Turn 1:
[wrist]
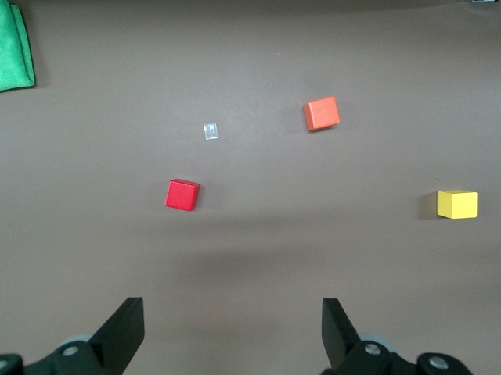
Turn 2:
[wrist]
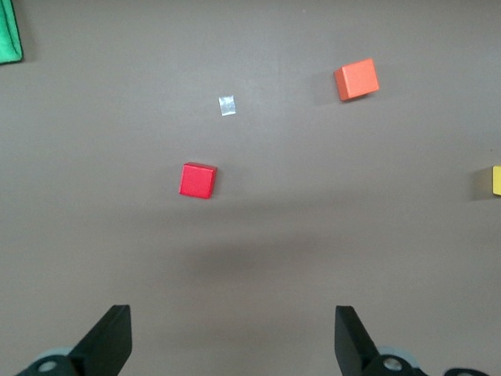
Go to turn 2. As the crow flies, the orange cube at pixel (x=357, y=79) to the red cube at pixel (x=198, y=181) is 29.2 centimetres.
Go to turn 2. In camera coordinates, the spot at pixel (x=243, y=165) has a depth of 59.3 centimetres.
